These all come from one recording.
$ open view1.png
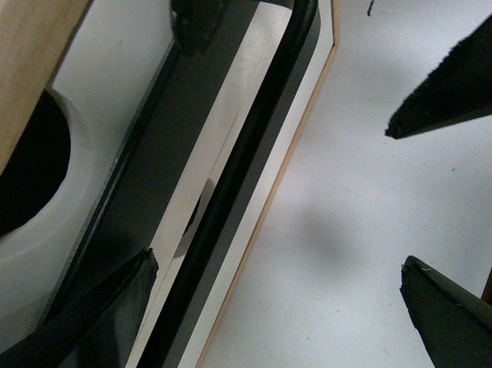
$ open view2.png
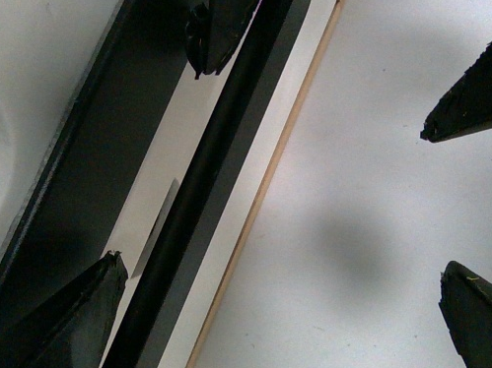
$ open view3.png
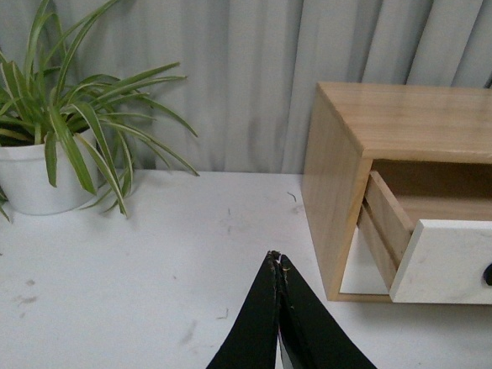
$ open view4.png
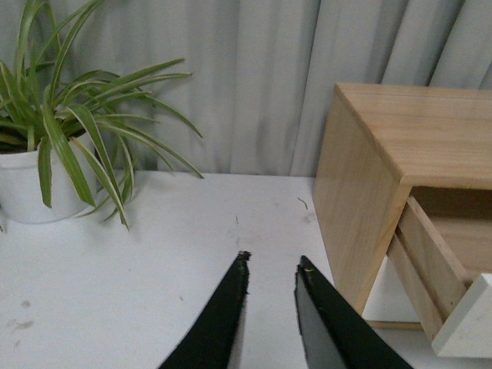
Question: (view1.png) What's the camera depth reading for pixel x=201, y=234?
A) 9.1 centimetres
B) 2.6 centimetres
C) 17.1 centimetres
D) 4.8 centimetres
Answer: A) 9.1 centimetres

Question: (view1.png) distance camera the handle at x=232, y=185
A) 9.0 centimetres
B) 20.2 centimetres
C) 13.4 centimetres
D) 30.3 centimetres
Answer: A) 9.0 centimetres

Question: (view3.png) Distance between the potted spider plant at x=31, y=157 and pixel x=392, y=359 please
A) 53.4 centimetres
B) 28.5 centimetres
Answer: A) 53.4 centimetres

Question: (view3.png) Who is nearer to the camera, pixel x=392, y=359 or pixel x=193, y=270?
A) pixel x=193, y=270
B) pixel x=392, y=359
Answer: B) pixel x=392, y=359

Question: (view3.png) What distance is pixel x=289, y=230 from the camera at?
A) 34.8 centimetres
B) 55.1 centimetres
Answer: B) 55.1 centimetres

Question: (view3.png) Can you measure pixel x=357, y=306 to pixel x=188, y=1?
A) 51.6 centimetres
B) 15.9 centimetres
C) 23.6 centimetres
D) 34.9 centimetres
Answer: A) 51.6 centimetres

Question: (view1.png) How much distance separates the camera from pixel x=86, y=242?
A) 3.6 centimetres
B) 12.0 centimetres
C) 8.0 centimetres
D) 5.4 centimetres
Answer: C) 8.0 centimetres

